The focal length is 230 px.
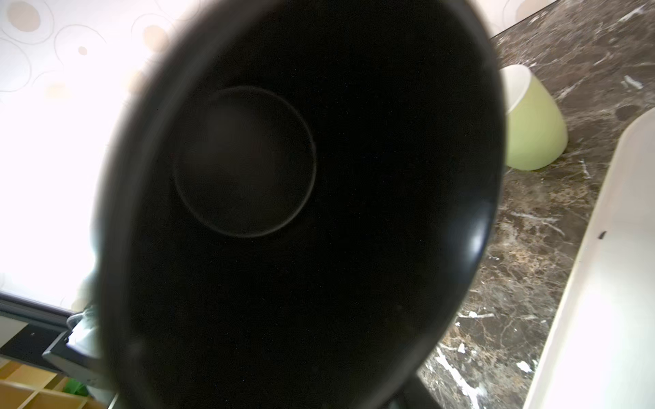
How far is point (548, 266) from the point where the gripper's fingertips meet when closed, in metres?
0.266

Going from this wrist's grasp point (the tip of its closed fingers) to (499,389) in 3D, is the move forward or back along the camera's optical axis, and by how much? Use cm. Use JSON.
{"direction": "forward", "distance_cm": 13.1}

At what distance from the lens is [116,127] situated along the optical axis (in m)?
0.565

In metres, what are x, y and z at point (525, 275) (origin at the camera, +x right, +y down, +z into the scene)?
(0.214, 0.074, 0.247)

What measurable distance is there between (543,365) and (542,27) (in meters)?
0.467

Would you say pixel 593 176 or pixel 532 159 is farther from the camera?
pixel 532 159

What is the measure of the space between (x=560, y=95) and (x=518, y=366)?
31.6 cm

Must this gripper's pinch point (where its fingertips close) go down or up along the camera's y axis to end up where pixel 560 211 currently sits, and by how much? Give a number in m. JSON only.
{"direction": "up", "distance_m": 0.042}

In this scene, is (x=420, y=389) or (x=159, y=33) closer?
(x=420, y=389)

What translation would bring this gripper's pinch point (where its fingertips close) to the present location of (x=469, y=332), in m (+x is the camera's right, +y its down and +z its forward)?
(0.170, 0.095, 0.177)

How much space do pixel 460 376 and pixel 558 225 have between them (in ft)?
0.620

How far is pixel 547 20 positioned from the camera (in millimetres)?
372

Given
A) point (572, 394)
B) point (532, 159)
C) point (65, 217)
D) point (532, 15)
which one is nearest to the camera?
point (572, 394)

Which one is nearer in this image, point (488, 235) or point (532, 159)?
point (488, 235)

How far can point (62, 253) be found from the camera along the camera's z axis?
1.885 feet

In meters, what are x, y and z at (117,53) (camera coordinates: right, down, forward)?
(-0.501, -0.333, 0.545)

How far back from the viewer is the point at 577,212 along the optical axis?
23.1cm

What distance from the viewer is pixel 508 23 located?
471mm

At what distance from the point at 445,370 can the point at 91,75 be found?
88.3 cm

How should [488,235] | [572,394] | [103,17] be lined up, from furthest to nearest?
[103,17] → [572,394] → [488,235]

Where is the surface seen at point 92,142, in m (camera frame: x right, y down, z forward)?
(-0.574, -0.136, 0.557)

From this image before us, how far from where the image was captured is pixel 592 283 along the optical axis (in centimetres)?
19.9

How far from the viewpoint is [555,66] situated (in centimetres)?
32.4

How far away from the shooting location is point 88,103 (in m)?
0.544

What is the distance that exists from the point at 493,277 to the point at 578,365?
98 millimetres

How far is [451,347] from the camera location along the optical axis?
282 millimetres

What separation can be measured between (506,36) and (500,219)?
1.227 ft
